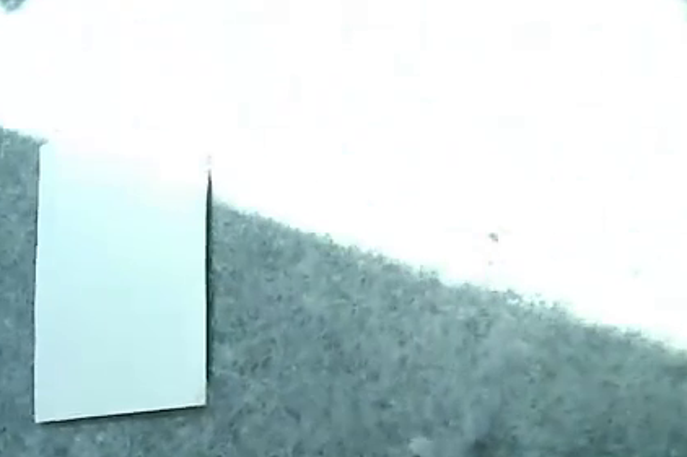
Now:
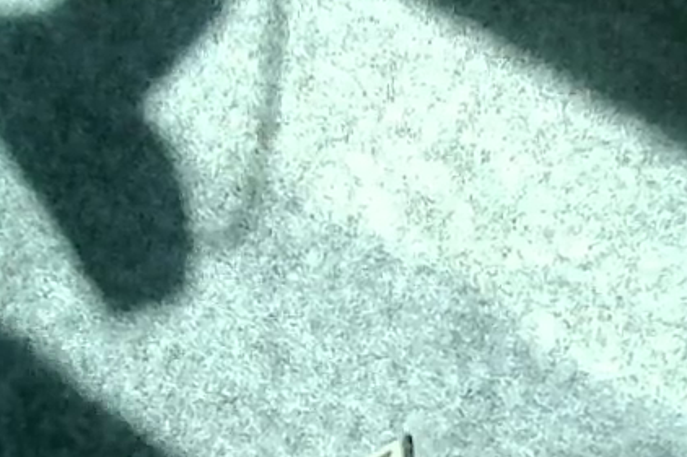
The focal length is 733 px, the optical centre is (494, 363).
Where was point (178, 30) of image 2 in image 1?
out of view
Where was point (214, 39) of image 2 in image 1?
out of view
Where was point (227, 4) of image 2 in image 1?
out of view
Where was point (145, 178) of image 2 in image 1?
out of view
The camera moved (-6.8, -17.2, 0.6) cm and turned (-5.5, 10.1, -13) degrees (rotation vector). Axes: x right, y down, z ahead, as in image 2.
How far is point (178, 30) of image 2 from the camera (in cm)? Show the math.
In image 1: out of view, so can't triangulate
Depth by eye ≈ 19.8 cm
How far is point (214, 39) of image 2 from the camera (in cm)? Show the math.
In image 1: out of view, so can't triangulate
Depth by eye ≈ 19.6 cm
